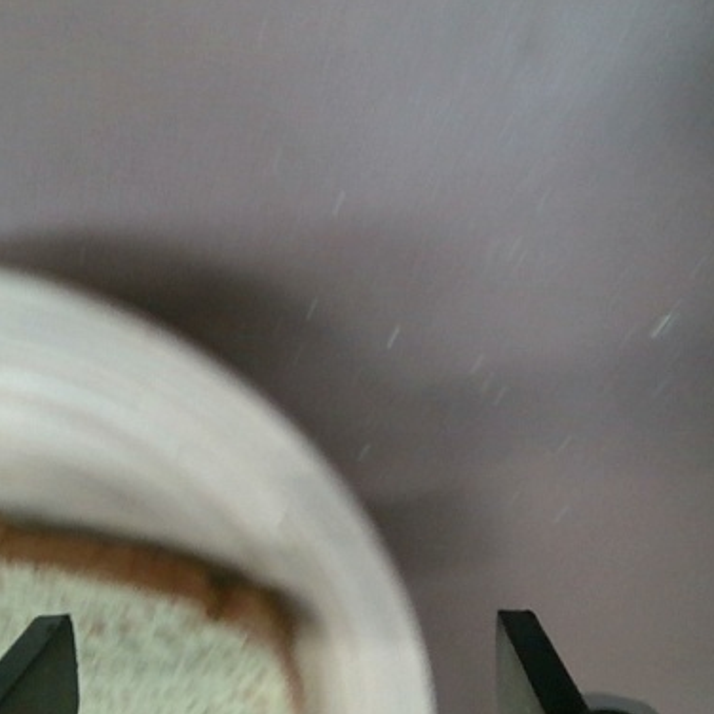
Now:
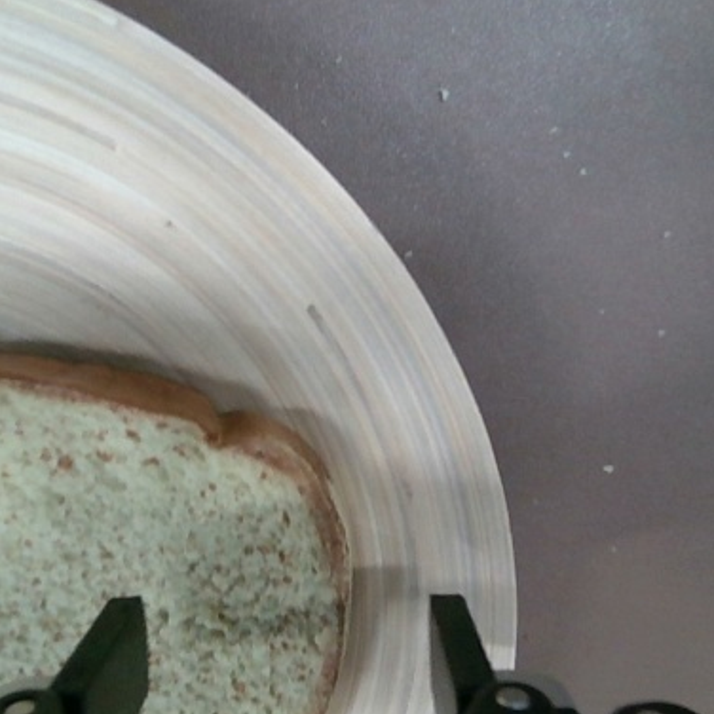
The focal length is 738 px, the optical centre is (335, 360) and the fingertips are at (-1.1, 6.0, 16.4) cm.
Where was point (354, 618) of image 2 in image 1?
out of view
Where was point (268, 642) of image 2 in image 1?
out of view
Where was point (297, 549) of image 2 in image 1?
[269, 696]
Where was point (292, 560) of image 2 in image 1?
[265, 704]
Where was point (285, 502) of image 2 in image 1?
[262, 662]
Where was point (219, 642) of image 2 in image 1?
out of view
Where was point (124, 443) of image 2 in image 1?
[142, 615]
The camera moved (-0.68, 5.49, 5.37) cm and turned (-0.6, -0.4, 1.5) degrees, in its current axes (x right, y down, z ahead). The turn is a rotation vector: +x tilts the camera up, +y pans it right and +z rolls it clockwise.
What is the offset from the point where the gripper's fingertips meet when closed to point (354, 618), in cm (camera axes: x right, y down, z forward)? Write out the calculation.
Match in image 1: out of view, so can't triangulate
Depth ≈ 17.8 cm
Right of the camera = (x − centre x) × depth ÷ focal length = (354 − 335) × 17.8 ÷ 738 = 0.5 cm
Down from the camera = (y − centre y) × depth ÷ focal length = (618 − 360) × 17.8 ÷ 738 = 6.2 cm
From the fingertips = (right, down, depth) − fingertips = (0.5, 6.2, 17.8) − (-1.1, 6.0, 16.4) = (1.6, 0.2, 1.4) cm
Between the fingers? maybe
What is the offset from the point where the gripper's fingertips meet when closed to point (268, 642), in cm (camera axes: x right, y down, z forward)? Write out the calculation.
Match in image 1: out of view, so can't triangulate
Depth ≈ 16.6 cm
Right of the camera = (x − centre x) × depth ÷ focal length = (268 − 335) × 16.6 ÷ 738 = -1.5 cm
Down from the camera = (y − centre y) × depth ÷ focal length = (642 − 360) × 16.6 ÷ 738 = 6.3 cm
From the fingertips = (right, down, depth) − fingertips = (-1.5, 6.3, 16.6) − (-1.1, 6.0, 16.4) = (-0.4, 0.3, 0.2) cm
Between the fingers? yes
